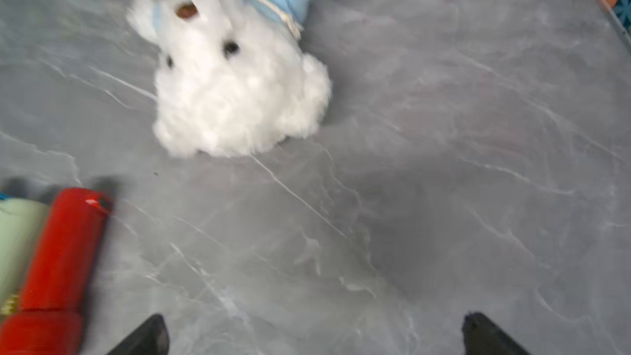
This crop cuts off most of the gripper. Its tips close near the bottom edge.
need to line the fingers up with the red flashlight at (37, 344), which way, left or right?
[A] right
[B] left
B

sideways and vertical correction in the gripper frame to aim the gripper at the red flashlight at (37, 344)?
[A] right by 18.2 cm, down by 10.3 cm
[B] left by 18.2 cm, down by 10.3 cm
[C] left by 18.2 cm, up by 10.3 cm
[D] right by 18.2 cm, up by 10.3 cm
B

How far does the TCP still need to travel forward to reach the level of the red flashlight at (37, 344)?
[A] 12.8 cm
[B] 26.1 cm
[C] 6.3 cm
C

